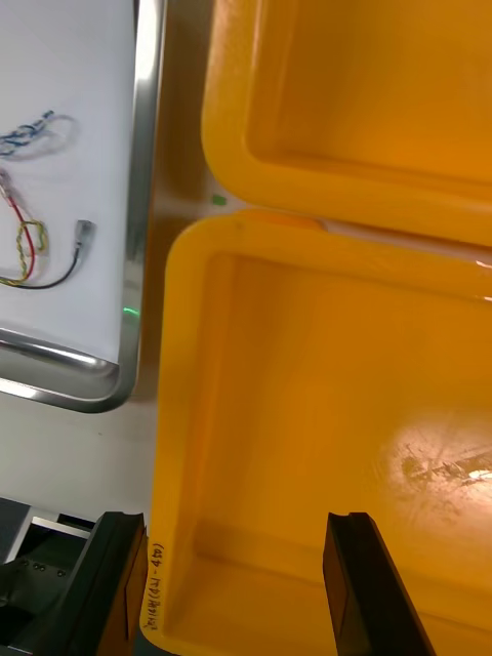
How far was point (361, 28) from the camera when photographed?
0.579 ft

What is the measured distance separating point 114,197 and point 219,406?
144 mm

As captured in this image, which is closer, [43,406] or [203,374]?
[203,374]

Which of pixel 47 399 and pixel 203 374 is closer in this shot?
pixel 203 374

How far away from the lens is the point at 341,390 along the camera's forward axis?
249 mm

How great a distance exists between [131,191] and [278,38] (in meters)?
0.094

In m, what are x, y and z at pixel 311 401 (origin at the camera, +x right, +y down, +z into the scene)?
(0.047, 0.046, 0.256)

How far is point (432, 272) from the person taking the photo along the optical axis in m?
0.149

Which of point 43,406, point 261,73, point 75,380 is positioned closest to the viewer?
point 261,73

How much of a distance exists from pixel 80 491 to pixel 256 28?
339 mm

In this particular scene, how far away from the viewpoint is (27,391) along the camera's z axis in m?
0.253

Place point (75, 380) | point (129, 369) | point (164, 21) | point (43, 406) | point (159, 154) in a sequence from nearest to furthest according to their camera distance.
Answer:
1. point (164, 21)
2. point (159, 154)
3. point (129, 369)
4. point (75, 380)
5. point (43, 406)

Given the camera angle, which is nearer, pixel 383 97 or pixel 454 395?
pixel 383 97

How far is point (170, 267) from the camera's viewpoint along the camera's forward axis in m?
0.164

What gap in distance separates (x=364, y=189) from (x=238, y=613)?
0.307 m

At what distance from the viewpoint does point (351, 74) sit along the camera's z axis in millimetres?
184

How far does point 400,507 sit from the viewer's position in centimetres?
27.7

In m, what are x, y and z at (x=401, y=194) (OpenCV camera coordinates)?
(0.057, -0.047, 0.141)

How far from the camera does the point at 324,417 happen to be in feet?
0.849

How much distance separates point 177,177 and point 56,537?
2.049ft

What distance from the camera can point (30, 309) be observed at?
0.862 feet

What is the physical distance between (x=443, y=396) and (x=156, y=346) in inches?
7.04

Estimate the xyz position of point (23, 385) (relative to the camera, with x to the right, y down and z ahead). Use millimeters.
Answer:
(-134, 37, 252)
